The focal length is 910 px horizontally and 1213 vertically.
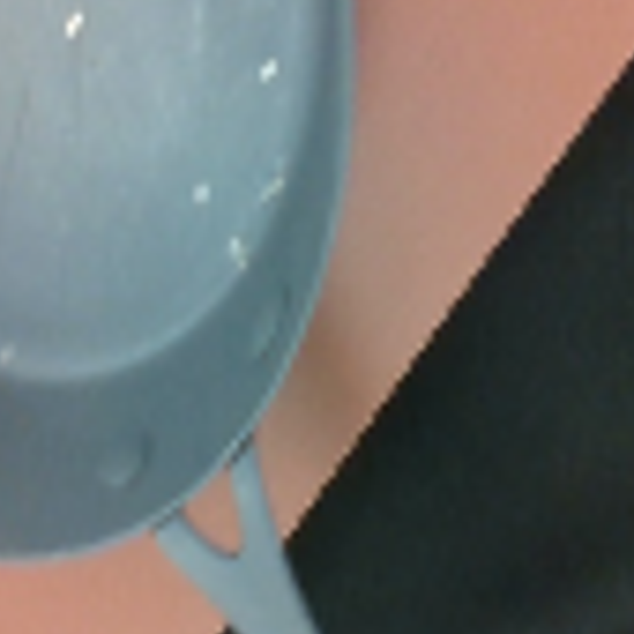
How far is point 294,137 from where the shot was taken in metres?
0.194

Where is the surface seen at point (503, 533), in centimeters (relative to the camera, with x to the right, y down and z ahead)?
(4.9, 4.3, 24.2)

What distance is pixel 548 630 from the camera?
0.249 m

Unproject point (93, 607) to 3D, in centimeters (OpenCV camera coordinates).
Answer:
(-6.1, 6.0, 24.5)

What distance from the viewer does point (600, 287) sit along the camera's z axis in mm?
218

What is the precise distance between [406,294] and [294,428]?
3.8 cm

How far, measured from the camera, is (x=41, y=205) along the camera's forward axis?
203 millimetres

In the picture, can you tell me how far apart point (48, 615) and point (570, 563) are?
0.141 m

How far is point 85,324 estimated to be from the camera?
0.209 metres

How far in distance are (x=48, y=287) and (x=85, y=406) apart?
0.074 ft

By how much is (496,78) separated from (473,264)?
0.031 m

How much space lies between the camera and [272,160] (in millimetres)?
197

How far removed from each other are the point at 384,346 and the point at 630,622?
0.094 metres

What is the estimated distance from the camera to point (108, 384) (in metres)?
0.206

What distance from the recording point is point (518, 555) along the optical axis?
0.798 ft

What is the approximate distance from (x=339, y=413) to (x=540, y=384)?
1.98 inches

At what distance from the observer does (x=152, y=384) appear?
0.659 feet

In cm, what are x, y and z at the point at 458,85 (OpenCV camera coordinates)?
(3.0, -3.7, 19.8)
